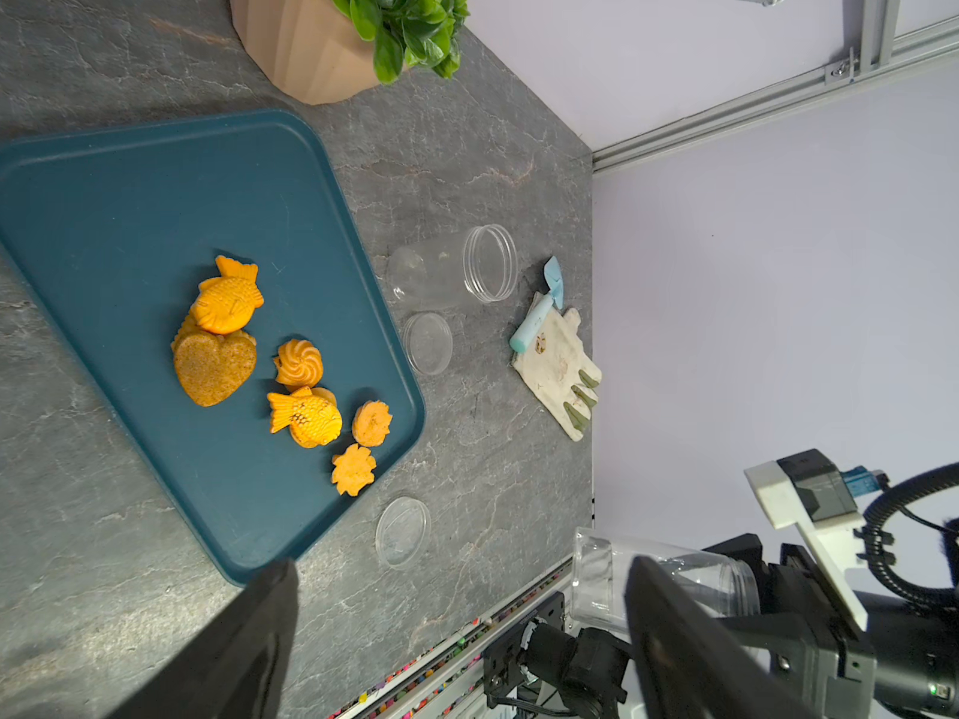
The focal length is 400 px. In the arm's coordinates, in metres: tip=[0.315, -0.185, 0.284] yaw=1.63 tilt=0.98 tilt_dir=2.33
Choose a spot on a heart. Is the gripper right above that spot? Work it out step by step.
Heart: at (214, 360)
Going straight down, the gripper lands at: (161, 464)
Gap right in the picture ≈ 0.020 m
Gap up in the picture ≈ 0.063 m
Picture right, in the arm's axes = (cos(yaw), sin(yaw)) = (cos(1.63), sin(1.63)) = (-0.059, 0.998)
Picture up, in the arm's axes = (-sin(yaw), cos(yaw)) = (-0.998, -0.059)
Move = gap right × picture right + gap up × picture up = 0.020 × (-0.059, 0.998) + 0.063 × (-0.998, -0.059) = (-0.064, 0.016) m
Goal = tip + move = (0.315, -0.185) + (-0.064, 0.016) = (0.251, -0.169) m
Length of the move = √((-0.064)² + 0.016²) = 0.066 m
Lined up (within 0.02 m)? 0.066 ≥ 0.02, so no
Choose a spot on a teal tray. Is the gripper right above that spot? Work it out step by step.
Teal tray: at (114, 211)
Going straight down, the gripper lands at: (161, 464)
Gap right in the picture ≈ -0.034 m
Gap up in the picture ≈ 0.148 m
Picture right, in the arm's axes = (cos(yaw), sin(yaw)) = (cos(1.63), sin(1.63)) = (-0.059, 0.998)
Picture up, in the arm's axes = (-sin(yaw), cos(yaw)) = (-0.998, -0.059)
Move = gap right × picture right + gap up × picture up = -0.034 × (-0.059, 0.998) + 0.148 × (-0.998, -0.059) = (-0.146, -0.043) m
Goal = tip + move = (0.315, -0.185) + (-0.146, -0.043) = (0.169, -0.228) m
Length of the move = √((-0.146)² + (-0.043)²) = 0.152 m
Lined up (within 0.02 m)? 0.152 ≥ 0.02, so no
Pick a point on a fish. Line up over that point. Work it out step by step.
Fish: at (229, 298)
Going straight down, the gripper lands at: (161, 464)
Gap right in the picture ≈ 0.027 m
Gap up in the picture ≈ 0.104 m
Picture right, in the arm's axes = (cos(yaw), sin(yaw)) = (cos(1.63), sin(1.63)) = (-0.059, 0.998)
Picture up, in the arm's axes = (-sin(yaw), cos(yaw)) = (-0.998, -0.059)
Move = gap right × picture right + gap up × picture up = 0.027 × (-0.059, 0.998) + 0.104 × (-0.998, -0.059) = (-0.105, 0.021) m
Goal = tip + move = (0.315, -0.185) + (-0.105, 0.021) = (0.210, -0.164) m
Length of the move = √((-0.105)² + 0.021²) = 0.107 m
Lined up before the move (within 0.02 m)? 0.107 ≥ 0.02, so no
